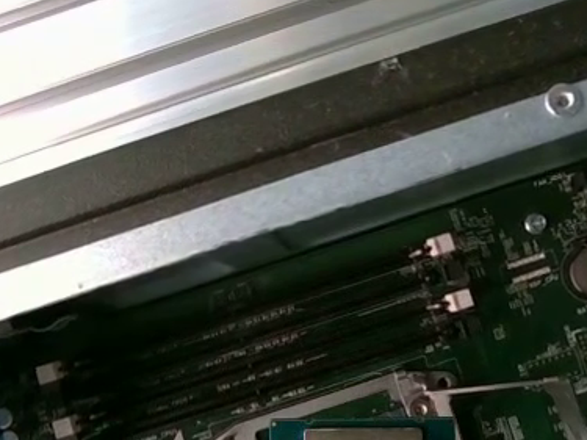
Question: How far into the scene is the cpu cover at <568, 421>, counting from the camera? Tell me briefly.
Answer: About 8.7 inches from the camera.

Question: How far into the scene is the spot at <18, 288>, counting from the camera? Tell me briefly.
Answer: About 3.6 inches from the camera.

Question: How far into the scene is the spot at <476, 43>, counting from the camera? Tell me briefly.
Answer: About 3.5 inches from the camera.

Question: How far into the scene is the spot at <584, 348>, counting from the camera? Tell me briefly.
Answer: About 8.9 inches from the camera.

